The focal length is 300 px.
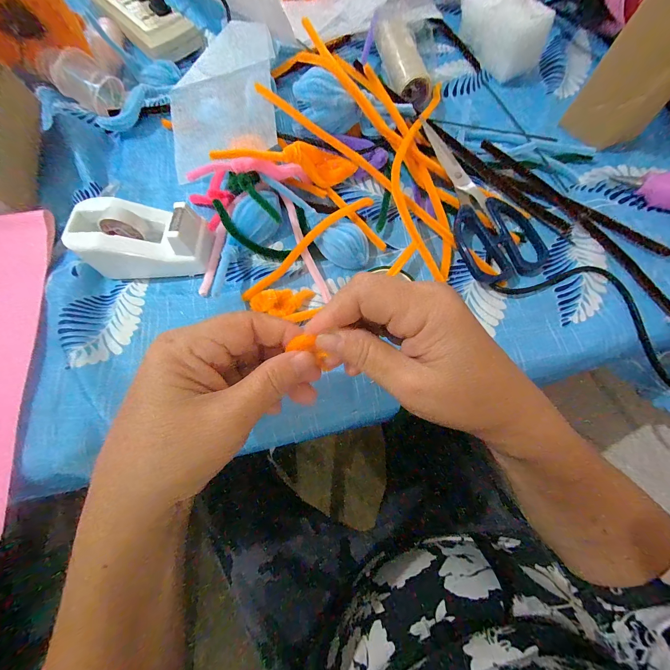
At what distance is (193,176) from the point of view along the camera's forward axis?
248mm

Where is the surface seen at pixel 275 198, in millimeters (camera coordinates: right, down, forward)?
(-55, -126, 273)

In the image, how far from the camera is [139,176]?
1.019 feet

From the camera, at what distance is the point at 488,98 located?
1.092 feet

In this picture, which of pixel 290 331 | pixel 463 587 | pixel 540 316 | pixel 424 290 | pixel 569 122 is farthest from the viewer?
pixel 569 122

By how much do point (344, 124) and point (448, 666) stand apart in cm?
46.3

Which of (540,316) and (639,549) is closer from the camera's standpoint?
(639,549)

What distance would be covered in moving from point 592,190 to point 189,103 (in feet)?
1.387

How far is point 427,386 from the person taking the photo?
135 millimetres

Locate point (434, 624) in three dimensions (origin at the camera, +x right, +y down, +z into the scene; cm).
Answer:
(8.9, 25.8, 26.4)

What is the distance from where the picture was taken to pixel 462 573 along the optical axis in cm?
29.0

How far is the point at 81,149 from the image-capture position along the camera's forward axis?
311mm

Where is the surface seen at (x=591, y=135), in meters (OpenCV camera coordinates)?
(0.257, -0.200, 0.296)

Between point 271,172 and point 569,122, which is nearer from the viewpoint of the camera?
point 271,172

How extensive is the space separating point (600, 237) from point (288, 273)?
10.82 inches

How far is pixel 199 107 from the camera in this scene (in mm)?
318

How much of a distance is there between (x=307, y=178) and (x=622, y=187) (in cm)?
29.7

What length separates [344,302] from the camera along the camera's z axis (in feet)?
0.457

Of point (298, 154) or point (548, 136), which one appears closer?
point (298, 154)

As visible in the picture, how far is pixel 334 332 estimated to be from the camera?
5.91 inches

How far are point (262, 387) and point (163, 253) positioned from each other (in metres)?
0.175

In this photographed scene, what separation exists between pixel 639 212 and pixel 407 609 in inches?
16.95

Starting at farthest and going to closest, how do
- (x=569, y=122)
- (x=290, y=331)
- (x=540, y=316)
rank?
(x=569, y=122) → (x=540, y=316) → (x=290, y=331)
